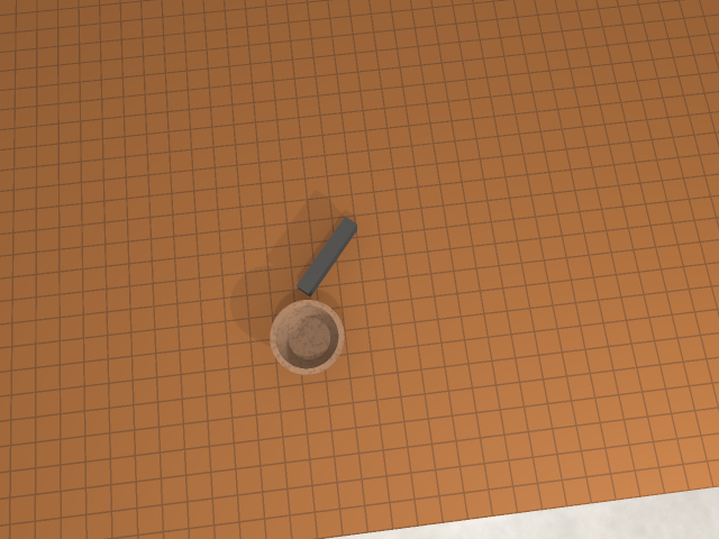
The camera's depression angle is 79°.
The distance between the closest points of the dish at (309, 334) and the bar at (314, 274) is 0.3 inches.
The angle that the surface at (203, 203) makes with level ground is 0°.
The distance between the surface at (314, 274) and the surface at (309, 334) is 2.0 inches.
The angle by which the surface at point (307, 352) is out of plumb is 89°.
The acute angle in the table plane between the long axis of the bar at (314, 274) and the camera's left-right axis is 56°.
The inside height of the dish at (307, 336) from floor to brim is 0.8 inches.
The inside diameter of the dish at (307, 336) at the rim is 2.0 inches.
